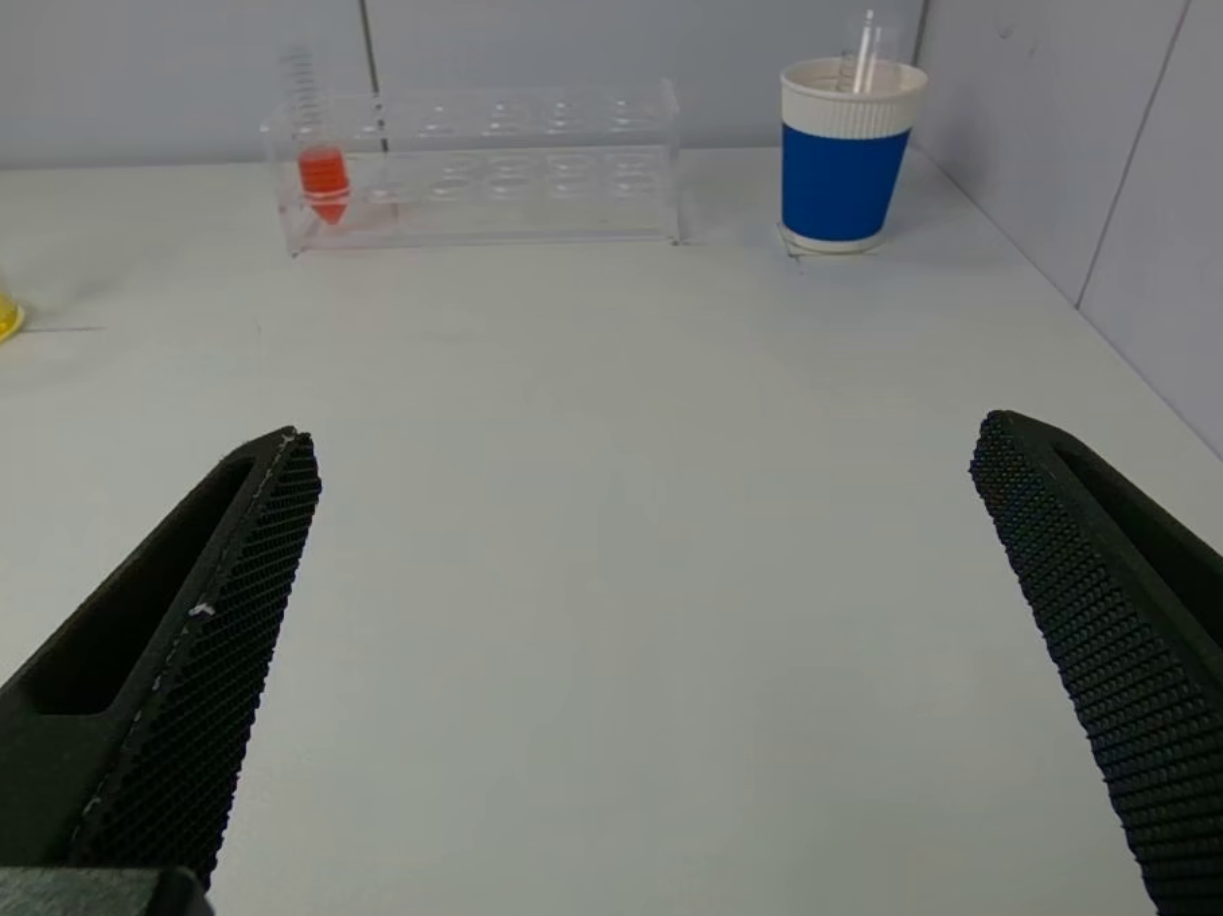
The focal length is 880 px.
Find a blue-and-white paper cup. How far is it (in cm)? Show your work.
Location: (844, 127)
Edges: (855, 93), (855, 250)
Apparent size = 250 − 93 = 157 px
True size ≈ 8.6 cm
Distance = focal length × true size ÷ apparent size = 880 × 8.6 ÷ 157 = 48.2 cm
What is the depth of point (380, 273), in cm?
50.0
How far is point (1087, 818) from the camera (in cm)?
22.8
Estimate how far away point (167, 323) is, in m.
0.460
